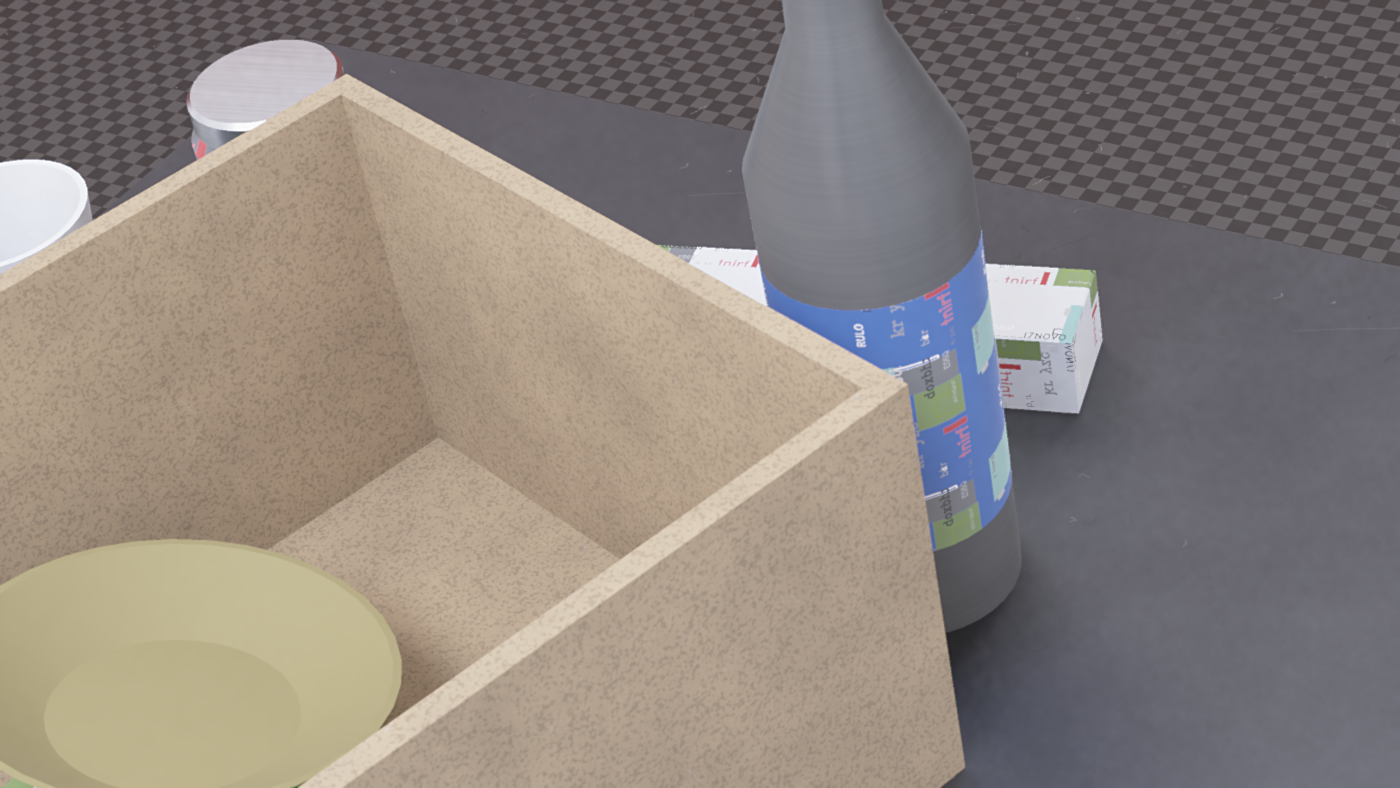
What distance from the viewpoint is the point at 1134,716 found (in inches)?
39.54

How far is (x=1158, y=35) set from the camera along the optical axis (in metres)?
2.516

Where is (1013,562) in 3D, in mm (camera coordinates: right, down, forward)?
(114, 61, 1059)

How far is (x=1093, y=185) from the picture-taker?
7.746 feet

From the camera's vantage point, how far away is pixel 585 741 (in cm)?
85.9

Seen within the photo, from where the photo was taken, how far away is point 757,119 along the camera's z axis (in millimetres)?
958

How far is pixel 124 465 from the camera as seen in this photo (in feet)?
3.543

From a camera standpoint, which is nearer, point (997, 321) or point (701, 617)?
point (701, 617)

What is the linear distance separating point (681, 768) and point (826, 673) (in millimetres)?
61

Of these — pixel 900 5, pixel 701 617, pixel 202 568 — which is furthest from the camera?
pixel 900 5

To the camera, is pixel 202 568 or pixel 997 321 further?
pixel 997 321

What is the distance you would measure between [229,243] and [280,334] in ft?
0.160

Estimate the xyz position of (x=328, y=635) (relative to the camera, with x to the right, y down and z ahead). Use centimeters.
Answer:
(-13.1, 8.5, 102.5)

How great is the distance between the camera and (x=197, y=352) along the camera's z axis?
1.082 m

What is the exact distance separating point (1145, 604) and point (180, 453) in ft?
1.188

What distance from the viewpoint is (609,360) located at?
102.2cm

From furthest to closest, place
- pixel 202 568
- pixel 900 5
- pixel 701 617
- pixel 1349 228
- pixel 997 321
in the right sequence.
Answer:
pixel 900 5, pixel 1349 228, pixel 997 321, pixel 202 568, pixel 701 617

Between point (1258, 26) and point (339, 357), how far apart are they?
153.5 cm

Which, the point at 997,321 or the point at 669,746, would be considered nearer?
the point at 669,746

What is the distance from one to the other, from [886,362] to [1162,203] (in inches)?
54.98

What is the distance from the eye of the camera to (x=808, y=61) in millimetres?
926

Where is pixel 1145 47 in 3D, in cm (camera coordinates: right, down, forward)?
(38.3, -29.8, 250.5)

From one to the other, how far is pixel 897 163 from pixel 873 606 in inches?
5.58
